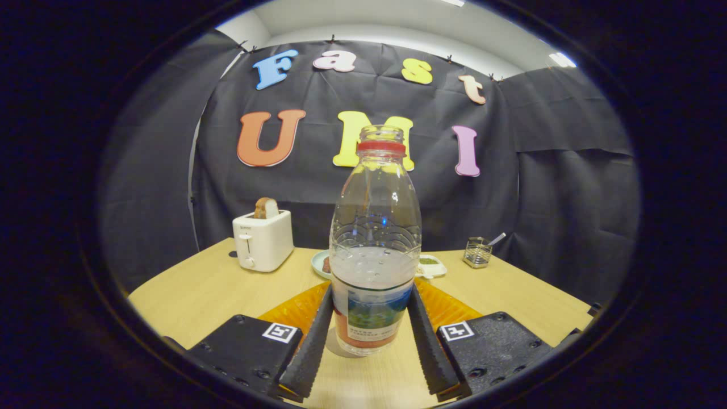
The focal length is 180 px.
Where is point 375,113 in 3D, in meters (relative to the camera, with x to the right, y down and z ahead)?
(0.029, -0.490, 0.735)

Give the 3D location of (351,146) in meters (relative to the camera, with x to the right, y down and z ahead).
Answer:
(-0.071, -0.292, 0.724)

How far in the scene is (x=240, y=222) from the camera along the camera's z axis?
403mm

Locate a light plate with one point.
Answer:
(319,264)

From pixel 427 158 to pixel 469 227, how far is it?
453 mm

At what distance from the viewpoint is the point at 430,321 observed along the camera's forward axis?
0.252ft

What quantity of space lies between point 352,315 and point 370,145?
12.2cm

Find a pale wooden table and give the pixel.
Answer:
(204, 295)

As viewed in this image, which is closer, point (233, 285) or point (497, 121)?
point (233, 285)

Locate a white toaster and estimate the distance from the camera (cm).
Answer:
(263,239), 43.3 cm

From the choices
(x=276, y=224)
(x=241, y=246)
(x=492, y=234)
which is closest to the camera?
(x=241, y=246)

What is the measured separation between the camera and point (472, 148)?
78.7 centimetres

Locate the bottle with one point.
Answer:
(375, 250)

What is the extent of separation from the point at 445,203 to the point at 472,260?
0.34 meters

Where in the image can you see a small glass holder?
(477, 252)

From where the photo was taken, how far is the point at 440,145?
0.77m

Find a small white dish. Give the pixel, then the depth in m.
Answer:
(430, 269), 0.527 m

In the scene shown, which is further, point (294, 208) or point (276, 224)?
point (294, 208)

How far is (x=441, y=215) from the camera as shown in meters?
0.80

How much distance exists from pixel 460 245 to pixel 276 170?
0.96 metres

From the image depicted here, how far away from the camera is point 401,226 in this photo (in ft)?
0.31

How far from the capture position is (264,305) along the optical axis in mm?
287

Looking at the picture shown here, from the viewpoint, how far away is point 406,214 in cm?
9.7
